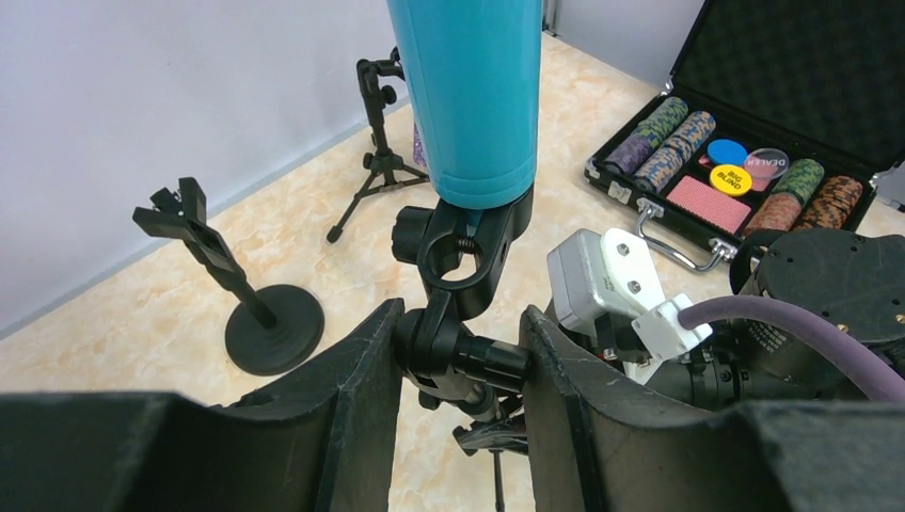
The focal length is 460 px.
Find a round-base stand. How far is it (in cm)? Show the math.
Position in the image: (268, 351)
Edges: (234, 361), (315, 299)
Span in pixels = √((315 - 234)² + (361 - 299)²) = 102 px
Physical span ≈ 10.7 cm
Depth = focal length × physical span / span in pixels = 460 × 10.7 / 102 = 48.3 cm
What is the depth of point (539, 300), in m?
0.54
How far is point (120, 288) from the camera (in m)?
0.57
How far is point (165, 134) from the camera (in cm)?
56.1
